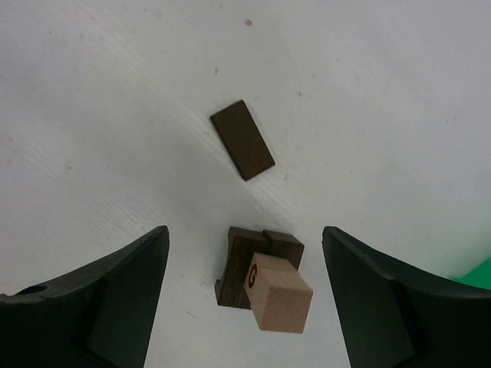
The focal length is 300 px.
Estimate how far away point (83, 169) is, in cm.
23.5
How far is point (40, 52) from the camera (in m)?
0.222
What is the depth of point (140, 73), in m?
0.235
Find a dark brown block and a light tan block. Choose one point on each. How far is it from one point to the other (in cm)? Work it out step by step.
Dark brown block: at (234, 124), depth ~ 23.7 cm
Light tan block: at (280, 297), depth ~ 18.4 cm
Offset in the image plane ~ 12.1 cm
Depth offset = 23.7 - 18.4 = 5.3 cm
Distance = sqrt(offset in the image plane**2 + depth offset**2) = sqrt(12.1**2 + 5.3**2) = 13.2 cm
